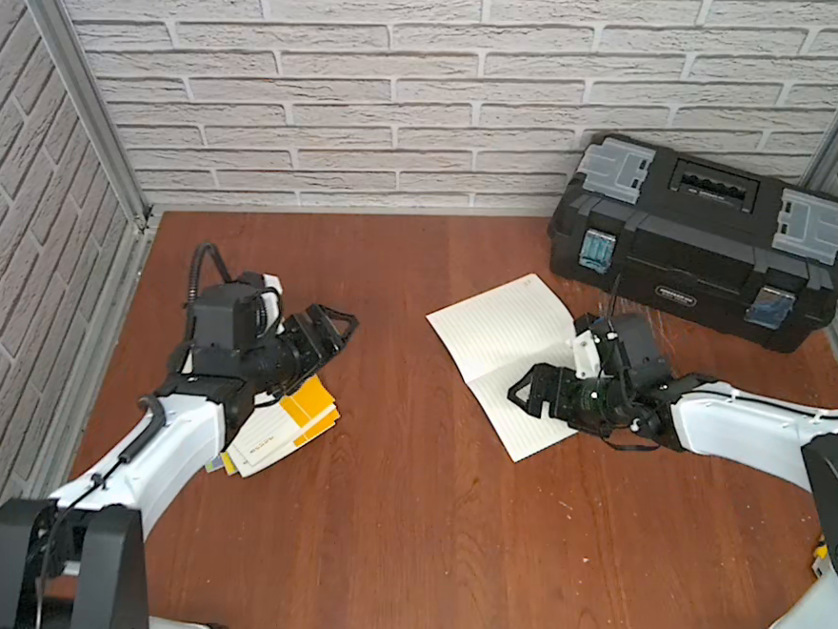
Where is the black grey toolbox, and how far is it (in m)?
(765, 258), 0.944 m
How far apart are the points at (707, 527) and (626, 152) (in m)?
0.55
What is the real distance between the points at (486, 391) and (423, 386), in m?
0.09
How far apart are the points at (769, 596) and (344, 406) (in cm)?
59.2
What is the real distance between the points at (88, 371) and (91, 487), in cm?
66.6
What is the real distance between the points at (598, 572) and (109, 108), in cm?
99.4
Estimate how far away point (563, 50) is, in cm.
103.4
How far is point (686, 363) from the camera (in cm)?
104.0
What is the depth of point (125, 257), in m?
1.22
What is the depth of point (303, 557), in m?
0.86
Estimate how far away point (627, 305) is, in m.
1.11
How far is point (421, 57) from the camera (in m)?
1.04
